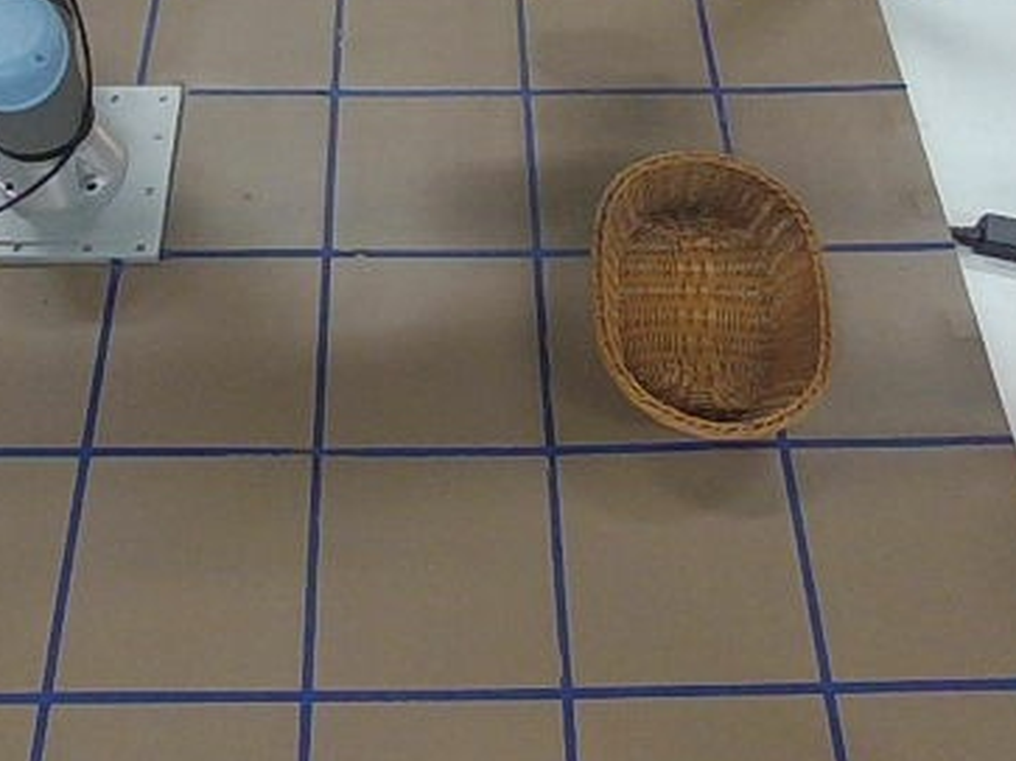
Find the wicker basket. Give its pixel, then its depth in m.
(712, 292), 1.128 m
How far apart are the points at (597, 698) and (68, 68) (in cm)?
80.9
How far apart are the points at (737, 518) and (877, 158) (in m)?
0.500
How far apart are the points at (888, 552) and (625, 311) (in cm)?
34.9
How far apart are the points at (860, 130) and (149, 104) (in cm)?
87.0
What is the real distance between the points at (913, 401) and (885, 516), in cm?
13.4
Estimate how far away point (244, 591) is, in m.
0.993
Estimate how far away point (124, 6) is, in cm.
137.3
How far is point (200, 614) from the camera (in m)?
0.981
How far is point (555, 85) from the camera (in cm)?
129.9
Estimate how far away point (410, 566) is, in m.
1.002
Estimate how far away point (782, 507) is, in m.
1.028
